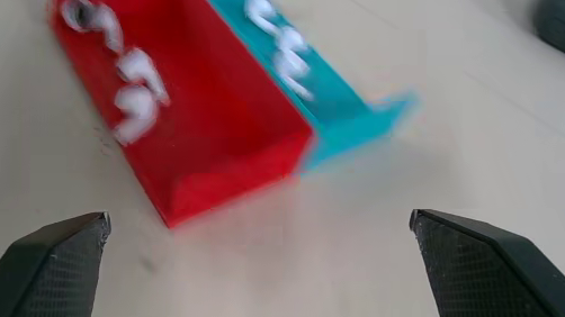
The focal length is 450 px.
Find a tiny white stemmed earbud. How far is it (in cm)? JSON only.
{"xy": [135, 66], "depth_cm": 25.6}
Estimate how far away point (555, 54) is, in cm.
43.2
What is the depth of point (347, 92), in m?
0.30
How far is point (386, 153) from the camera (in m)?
0.29
